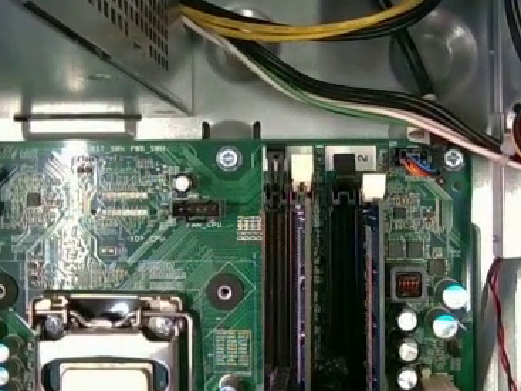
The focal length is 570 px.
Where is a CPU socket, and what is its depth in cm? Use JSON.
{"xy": [112, 353], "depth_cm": 17.8}
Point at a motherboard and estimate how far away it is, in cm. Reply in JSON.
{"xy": [37, 306], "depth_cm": 18.1}
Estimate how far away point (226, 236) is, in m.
0.183
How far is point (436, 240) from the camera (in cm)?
18.1
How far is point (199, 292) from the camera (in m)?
0.183
